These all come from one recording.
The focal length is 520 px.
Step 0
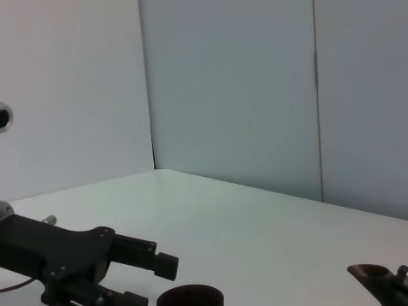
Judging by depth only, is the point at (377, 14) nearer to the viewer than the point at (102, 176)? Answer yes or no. Yes
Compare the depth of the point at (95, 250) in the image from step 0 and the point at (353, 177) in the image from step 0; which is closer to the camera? point at (95, 250) in the image from step 0
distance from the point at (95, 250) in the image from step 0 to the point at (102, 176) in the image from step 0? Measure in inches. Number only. 22.6
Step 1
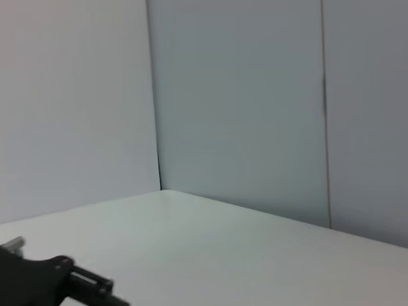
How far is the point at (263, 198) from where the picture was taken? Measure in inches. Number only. 31.7
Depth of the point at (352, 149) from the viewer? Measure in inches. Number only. 26.4
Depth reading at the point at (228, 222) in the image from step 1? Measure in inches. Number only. 29.8
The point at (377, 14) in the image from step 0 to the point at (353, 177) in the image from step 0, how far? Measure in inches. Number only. 8.1
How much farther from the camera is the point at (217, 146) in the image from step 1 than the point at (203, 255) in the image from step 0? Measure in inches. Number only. 12.5
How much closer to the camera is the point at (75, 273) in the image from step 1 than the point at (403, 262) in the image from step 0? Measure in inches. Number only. 4.4
